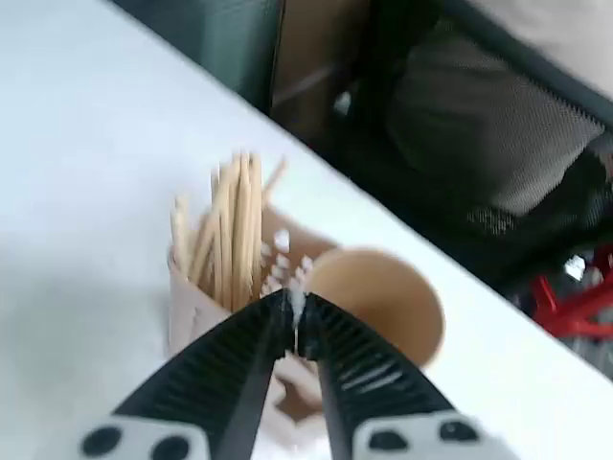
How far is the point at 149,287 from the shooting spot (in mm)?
368

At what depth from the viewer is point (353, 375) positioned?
0.099 m

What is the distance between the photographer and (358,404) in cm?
8.9

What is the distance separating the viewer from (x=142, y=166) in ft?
1.417

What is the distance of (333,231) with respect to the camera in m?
0.455

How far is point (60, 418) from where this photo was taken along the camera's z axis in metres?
0.299

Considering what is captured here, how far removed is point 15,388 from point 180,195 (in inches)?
8.10

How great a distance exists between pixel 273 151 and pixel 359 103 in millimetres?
277

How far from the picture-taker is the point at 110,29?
53.2 centimetres

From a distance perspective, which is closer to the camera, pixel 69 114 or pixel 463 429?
pixel 463 429

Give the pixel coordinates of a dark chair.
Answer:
[478, 133]

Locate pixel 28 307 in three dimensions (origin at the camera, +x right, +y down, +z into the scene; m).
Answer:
(-0.221, 0.059, 0.332)

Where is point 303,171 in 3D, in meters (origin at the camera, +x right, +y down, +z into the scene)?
(-0.015, -0.067, 0.490)

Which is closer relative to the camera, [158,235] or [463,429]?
[463,429]

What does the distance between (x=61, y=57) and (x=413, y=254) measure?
17.56 inches

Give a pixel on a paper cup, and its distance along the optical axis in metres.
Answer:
[378,302], 0.264 metres

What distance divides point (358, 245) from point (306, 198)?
77 millimetres

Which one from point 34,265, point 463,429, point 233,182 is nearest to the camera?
point 463,429

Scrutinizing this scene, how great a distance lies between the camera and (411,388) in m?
0.093
